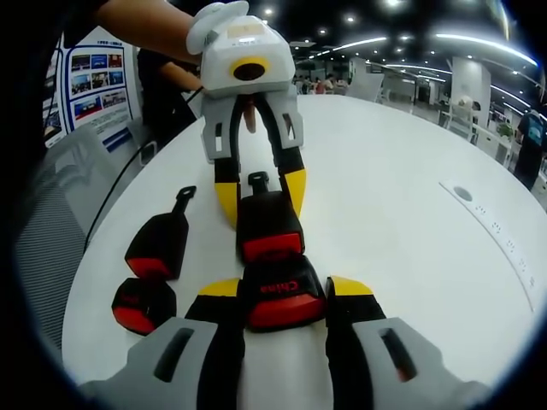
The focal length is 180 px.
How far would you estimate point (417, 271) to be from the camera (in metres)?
0.115

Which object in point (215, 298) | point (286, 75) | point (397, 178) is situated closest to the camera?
point (215, 298)

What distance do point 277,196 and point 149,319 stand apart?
150 mm

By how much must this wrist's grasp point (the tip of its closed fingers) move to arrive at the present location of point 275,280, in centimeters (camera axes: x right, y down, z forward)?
(-0.6, -1.4, -2.3)

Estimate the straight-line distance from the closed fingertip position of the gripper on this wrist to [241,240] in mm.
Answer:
46

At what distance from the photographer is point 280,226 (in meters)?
0.135

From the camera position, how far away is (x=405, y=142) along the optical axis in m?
0.366

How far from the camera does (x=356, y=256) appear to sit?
0.140 metres

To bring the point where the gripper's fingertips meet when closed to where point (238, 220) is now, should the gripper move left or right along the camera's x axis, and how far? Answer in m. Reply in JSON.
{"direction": "left", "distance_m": 0.039}

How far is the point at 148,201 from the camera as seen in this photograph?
0.778ft

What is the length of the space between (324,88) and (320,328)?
17.546ft

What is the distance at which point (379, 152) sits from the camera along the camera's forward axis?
0.313 meters

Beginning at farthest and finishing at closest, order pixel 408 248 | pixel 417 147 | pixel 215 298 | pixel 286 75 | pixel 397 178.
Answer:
pixel 417 147
pixel 397 178
pixel 408 248
pixel 286 75
pixel 215 298

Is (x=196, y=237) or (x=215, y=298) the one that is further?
(x=196, y=237)

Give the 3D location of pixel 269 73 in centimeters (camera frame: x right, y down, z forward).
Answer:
(-0.7, -9.5, 11.0)

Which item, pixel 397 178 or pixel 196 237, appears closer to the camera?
pixel 196 237

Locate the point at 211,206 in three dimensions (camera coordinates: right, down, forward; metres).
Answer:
(-0.084, 0.005, 0.213)

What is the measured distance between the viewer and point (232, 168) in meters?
0.154

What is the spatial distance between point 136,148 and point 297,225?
2.200m

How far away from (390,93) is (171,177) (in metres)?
6.321

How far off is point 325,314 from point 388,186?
0.198 meters

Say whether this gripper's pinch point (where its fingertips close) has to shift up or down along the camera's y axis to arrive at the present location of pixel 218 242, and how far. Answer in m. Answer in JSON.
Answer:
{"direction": "up", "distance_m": 0.023}

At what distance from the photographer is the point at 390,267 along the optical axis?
0.125m

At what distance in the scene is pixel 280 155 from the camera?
16.4 centimetres

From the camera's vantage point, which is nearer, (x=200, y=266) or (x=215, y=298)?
(x=215, y=298)

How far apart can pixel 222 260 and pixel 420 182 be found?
0.296 meters

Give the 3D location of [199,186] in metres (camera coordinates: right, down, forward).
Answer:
(-0.121, -0.023, 0.255)
